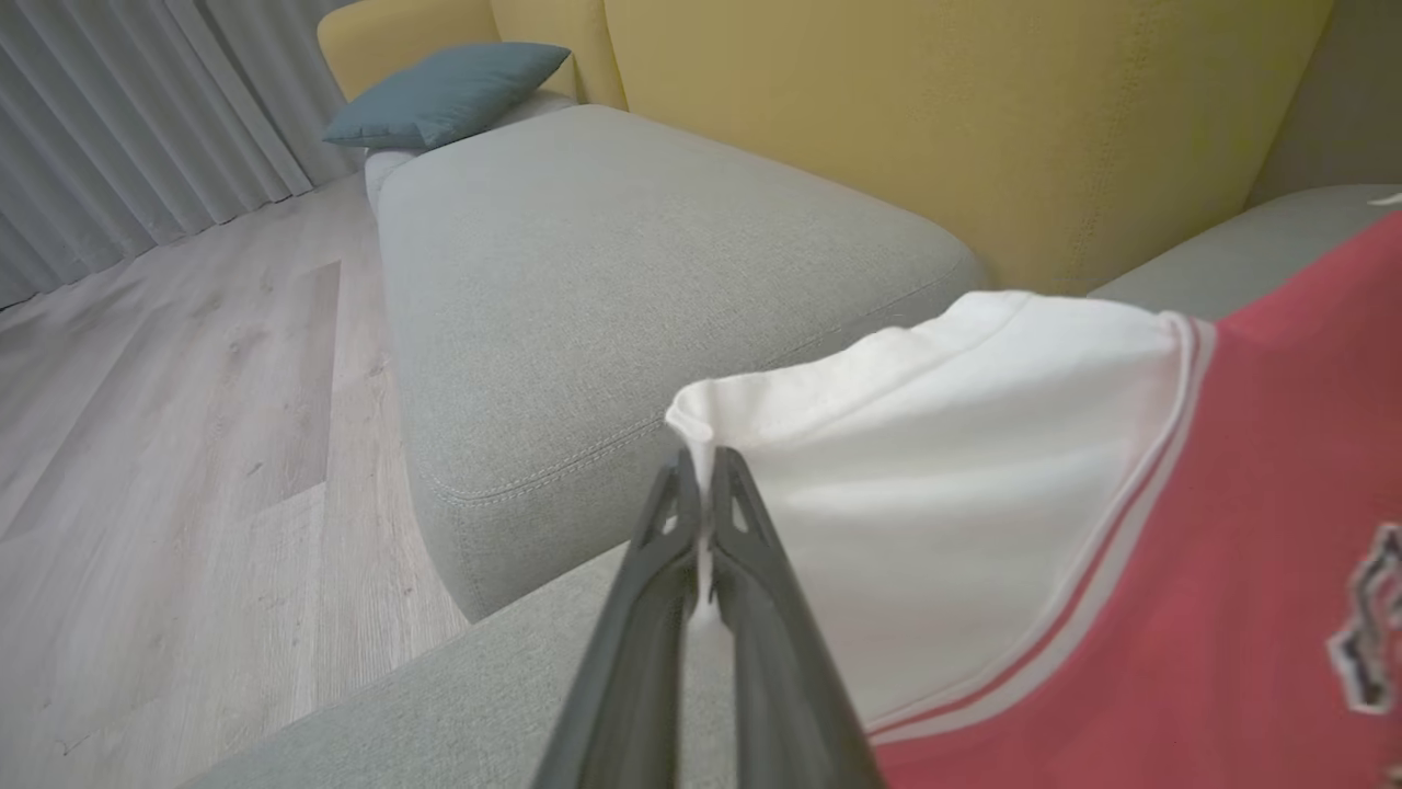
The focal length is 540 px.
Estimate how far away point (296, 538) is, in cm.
85.0
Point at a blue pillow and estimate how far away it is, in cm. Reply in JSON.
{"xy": [448, 94], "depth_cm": 117.8}
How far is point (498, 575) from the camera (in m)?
0.39
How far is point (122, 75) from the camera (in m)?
2.18
